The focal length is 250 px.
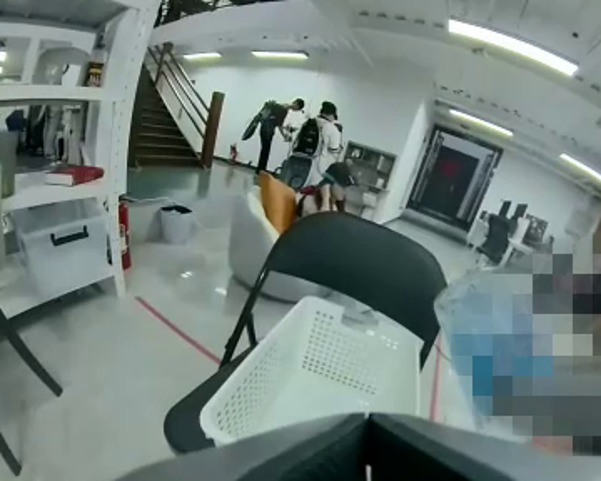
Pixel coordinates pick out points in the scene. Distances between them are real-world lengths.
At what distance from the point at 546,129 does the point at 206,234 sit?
217.66 inches

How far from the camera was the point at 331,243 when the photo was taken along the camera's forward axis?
23.20 inches

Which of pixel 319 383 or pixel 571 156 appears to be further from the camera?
pixel 571 156

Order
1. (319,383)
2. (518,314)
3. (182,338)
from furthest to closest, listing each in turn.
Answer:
(182,338) → (319,383) → (518,314)

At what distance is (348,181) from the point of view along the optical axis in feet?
5.479

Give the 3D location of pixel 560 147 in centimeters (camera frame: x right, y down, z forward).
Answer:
(441.7, -195.9, 298.1)

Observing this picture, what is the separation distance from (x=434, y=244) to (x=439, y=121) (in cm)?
296.6

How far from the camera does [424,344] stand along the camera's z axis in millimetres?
449

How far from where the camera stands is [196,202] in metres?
2.920

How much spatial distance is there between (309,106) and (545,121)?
411.3cm

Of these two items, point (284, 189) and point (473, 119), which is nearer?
point (284, 189)

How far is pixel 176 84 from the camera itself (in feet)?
14.653

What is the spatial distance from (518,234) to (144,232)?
3.994 meters

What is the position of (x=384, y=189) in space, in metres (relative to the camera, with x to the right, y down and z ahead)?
(1.355, -0.876, 4.025)

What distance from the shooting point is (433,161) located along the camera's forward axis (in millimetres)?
5152

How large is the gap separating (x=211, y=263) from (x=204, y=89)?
531.3cm

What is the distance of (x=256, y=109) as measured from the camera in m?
4.961

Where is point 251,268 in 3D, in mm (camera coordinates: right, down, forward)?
(-293, 158, 1513)

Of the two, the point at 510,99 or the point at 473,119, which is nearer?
the point at 510,99

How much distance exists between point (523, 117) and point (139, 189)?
19.433 feet

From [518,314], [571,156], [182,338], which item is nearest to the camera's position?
[518,314]

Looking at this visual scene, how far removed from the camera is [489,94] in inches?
128.18

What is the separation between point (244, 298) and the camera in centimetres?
154.9
